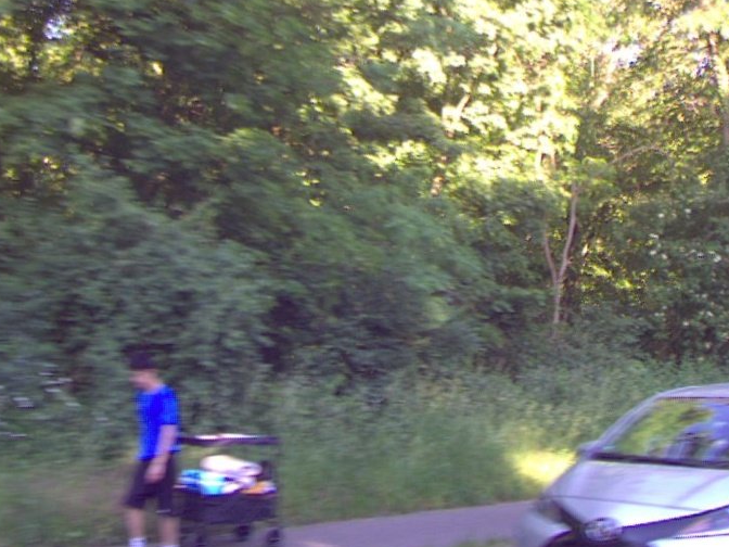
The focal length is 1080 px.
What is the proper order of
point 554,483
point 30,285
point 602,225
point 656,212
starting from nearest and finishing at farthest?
point 554,483 < point 30,285 < point 656,212 < point 602,225

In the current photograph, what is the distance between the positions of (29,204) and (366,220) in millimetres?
5212

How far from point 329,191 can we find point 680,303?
35.5ft

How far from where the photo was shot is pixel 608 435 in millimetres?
7318

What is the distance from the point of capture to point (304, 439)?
37.8 feet

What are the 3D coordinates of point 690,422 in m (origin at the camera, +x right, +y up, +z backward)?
(2.05, -0.92, -7.02)

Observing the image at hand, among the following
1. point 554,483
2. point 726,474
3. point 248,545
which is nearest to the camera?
point 726,474

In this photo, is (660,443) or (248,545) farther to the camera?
(248,545)

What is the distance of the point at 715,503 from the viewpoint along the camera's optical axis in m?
5.96

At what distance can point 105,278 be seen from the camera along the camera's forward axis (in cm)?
1141

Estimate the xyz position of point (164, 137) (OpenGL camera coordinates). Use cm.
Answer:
(-234, 152, -1247)

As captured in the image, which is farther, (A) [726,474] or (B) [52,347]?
(B) [52,347]

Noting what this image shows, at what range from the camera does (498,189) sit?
22041mm

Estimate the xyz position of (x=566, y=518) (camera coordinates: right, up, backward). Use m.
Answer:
(1.18, -1.39, -6.40)

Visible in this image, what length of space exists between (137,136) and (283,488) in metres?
4.43

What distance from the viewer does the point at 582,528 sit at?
629 cm

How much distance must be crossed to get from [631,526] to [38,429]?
20.1ft

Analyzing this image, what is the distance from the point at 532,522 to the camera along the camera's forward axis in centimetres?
657

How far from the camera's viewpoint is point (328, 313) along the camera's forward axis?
46.2ft

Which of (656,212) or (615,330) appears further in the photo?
(656,212)

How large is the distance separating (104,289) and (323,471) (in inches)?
120

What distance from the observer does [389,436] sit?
1294 cm

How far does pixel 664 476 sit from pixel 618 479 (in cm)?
25
